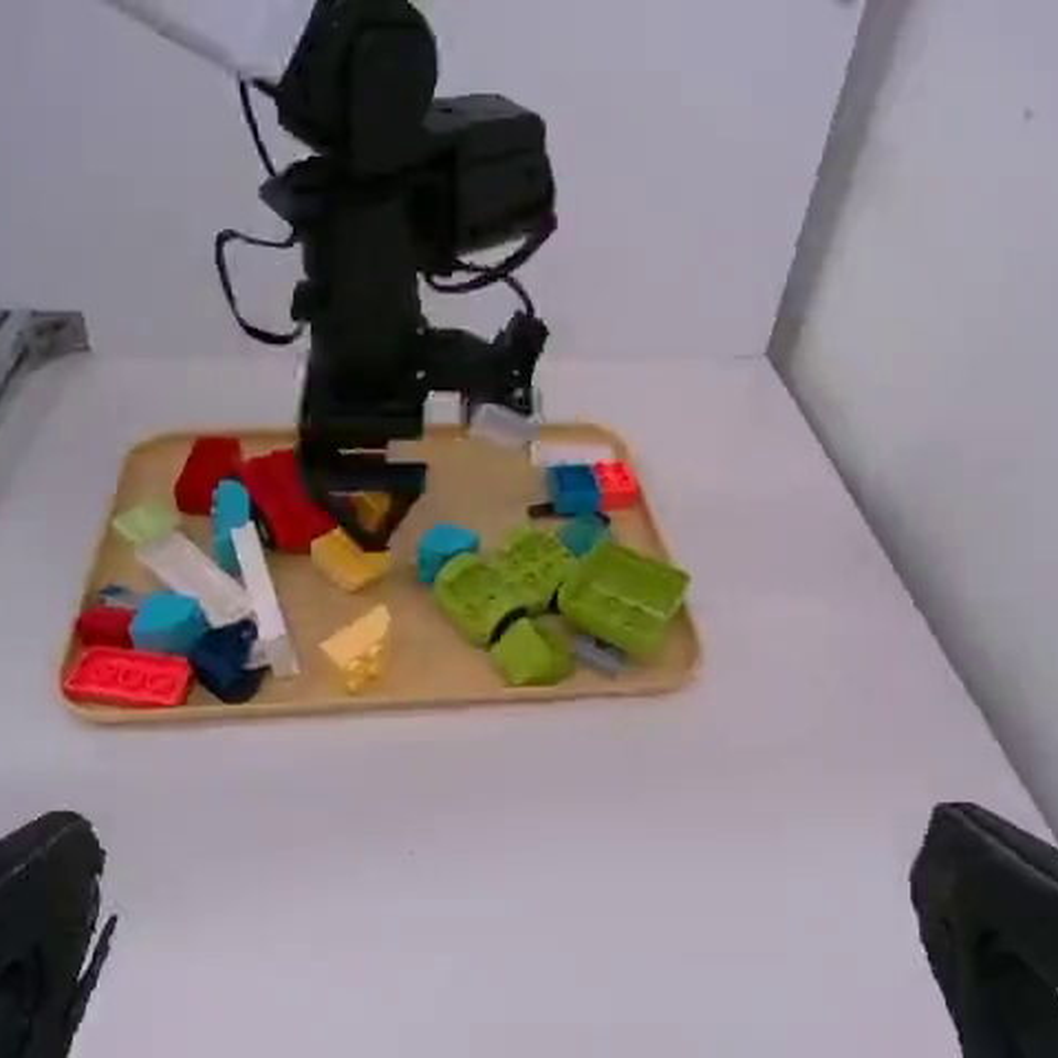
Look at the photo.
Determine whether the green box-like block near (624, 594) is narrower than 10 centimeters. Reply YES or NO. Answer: YES
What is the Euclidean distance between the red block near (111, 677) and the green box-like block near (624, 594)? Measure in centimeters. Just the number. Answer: 30.2
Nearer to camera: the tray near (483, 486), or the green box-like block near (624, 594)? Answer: green box-like block
